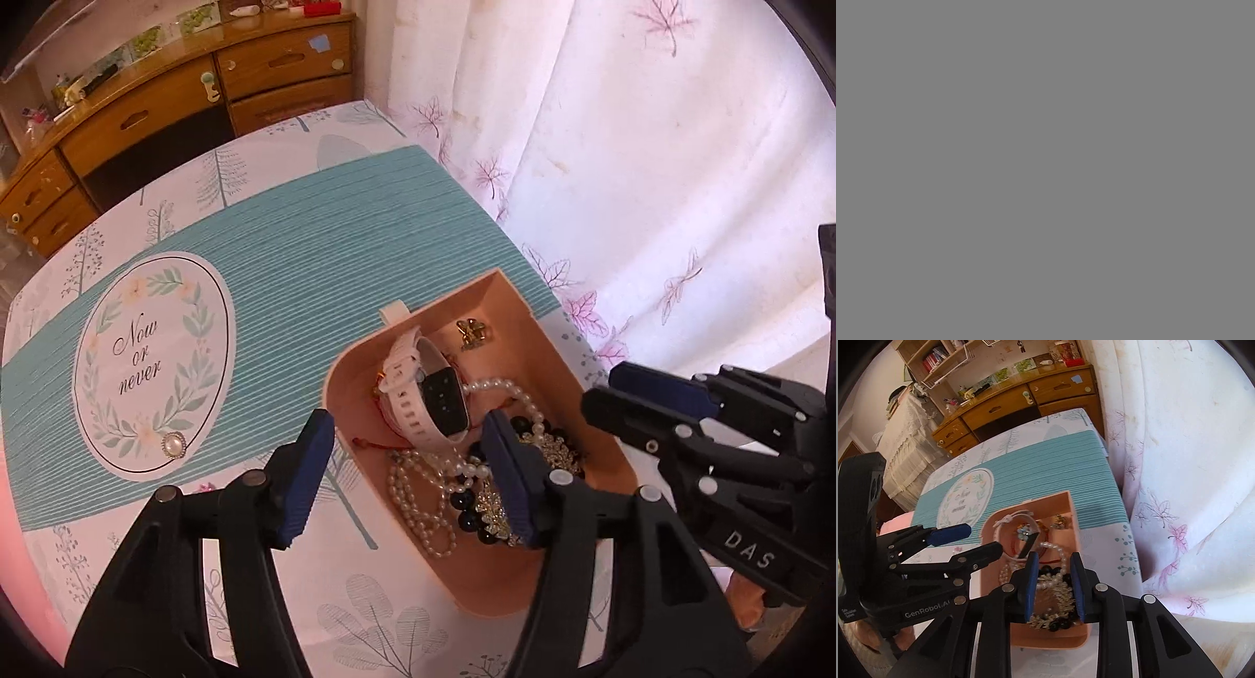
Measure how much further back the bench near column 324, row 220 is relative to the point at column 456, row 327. 1.4 in
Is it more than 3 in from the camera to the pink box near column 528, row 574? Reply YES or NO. YES
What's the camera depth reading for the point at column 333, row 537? 6.5 in
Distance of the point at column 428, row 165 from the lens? 12.0 in
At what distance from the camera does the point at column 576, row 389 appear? 6.8 in
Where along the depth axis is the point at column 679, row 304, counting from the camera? 8.5 in
